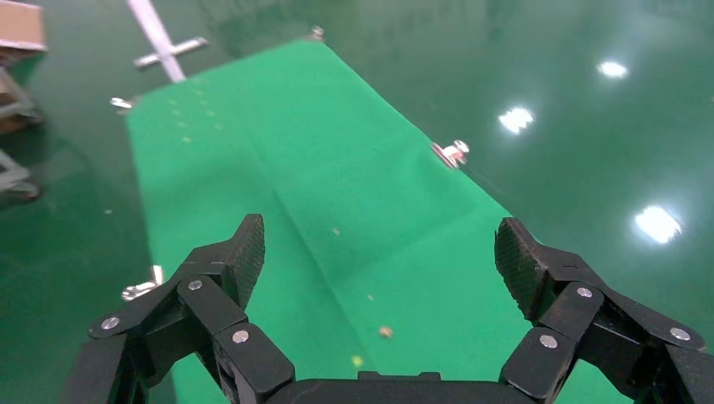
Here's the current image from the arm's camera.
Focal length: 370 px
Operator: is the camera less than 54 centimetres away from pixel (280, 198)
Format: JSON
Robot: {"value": false}
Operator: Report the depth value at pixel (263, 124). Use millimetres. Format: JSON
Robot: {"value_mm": 925}
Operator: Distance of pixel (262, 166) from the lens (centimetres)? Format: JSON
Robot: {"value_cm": 83.3}
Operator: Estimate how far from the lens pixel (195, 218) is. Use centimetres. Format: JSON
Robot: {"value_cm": 76.1}
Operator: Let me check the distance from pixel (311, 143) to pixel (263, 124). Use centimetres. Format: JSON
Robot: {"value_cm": 16.1}
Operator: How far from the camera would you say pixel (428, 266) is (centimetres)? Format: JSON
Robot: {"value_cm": 58.7}
